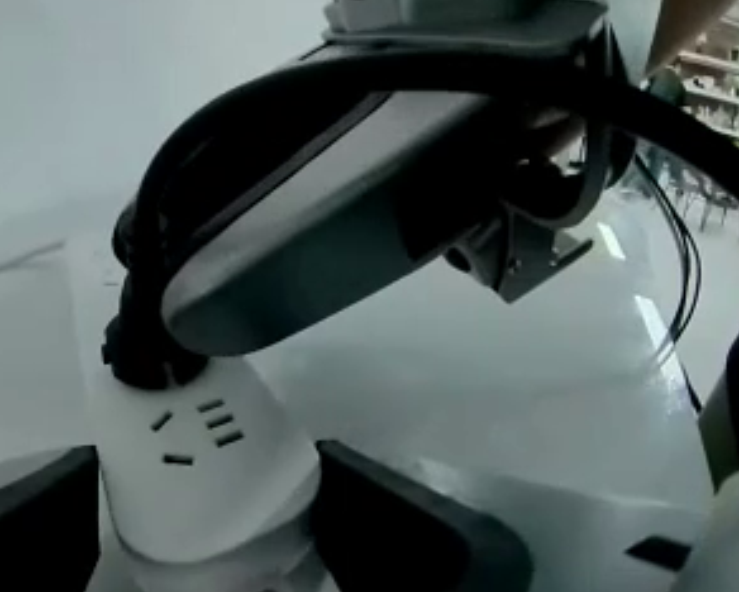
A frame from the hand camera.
Point [383, 26] appears at a camera distance of 12.1 cm.
Seen from the camera, point [345, 21] lies at a depth of 12.5 cm.
Point [13, 36] has a depth from the camera of 21.8 cm.
